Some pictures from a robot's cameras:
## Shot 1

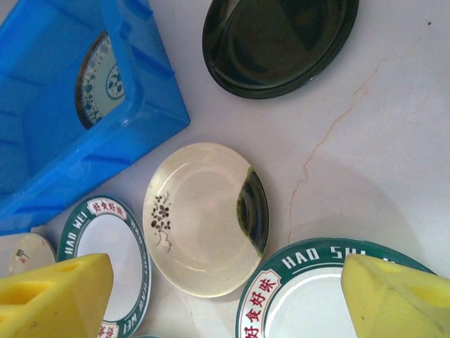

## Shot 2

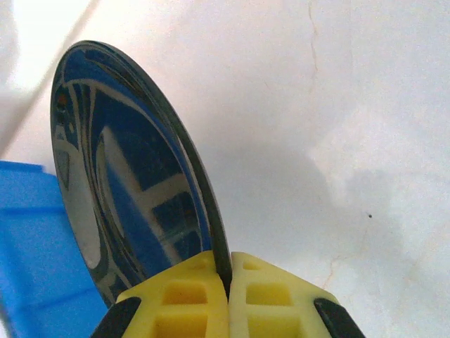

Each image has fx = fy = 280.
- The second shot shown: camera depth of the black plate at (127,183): 160 millimeters.
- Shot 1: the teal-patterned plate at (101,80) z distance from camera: 388 millimeters.
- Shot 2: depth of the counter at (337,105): 195 millimeters.
